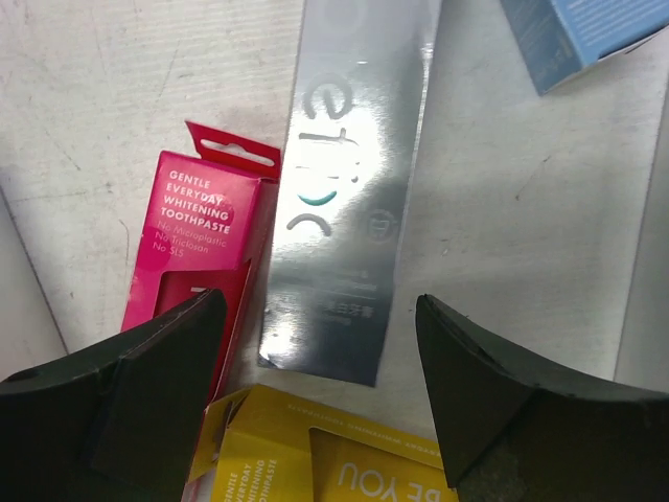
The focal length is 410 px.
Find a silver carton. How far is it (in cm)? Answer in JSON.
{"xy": [366, 49], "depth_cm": 12.7}
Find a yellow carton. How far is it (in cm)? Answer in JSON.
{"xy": [291, 449], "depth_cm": 15.3}
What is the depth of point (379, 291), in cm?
13.3
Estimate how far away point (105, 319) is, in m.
0.190
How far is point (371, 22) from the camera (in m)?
0.126
